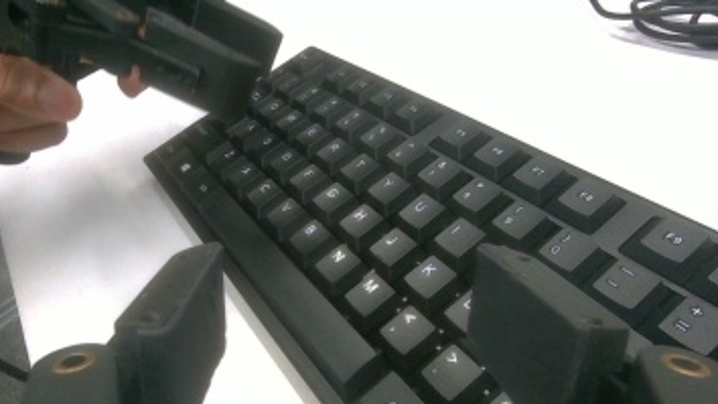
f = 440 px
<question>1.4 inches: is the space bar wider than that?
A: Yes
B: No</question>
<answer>B</answer>
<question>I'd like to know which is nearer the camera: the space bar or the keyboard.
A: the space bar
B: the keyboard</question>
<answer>A</answer>
